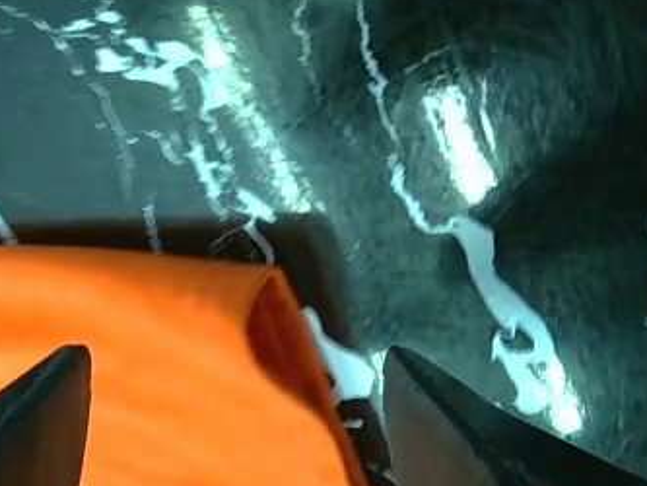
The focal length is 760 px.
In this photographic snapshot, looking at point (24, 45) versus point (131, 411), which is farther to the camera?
point (131, 411)

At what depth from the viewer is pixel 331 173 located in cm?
15.1

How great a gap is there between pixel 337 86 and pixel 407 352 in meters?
0.050

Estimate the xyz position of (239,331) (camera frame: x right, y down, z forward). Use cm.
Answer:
(-1.9, 2.0, 17.2)

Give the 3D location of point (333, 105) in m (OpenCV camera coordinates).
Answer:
(0.002, -0.025, 0.141)

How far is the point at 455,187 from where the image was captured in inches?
5.54

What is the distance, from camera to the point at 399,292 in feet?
0.537

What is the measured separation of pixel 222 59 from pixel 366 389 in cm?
8.9

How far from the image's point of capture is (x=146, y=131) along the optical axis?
0.166 metres

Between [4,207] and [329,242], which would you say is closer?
[329,242]

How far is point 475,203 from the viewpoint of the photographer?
0.141 m

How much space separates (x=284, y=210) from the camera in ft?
0.535

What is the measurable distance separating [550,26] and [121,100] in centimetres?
9.1

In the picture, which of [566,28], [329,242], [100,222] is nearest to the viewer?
[566,28]

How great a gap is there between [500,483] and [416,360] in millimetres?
52

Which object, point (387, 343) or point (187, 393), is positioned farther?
point (187, 393)

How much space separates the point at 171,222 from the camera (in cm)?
18.2

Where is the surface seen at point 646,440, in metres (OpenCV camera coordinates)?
(0.065, 0.040, 0.160)

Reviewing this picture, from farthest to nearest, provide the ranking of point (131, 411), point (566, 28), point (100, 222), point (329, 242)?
1. point (131, 411)
2. point (100, 222)
3. point (329, 242)
4. point (566, 28)

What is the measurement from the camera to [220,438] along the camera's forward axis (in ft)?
0.744

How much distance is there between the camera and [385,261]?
160 millimetres

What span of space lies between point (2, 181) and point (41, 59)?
51 millimetres

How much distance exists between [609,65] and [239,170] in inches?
2.97
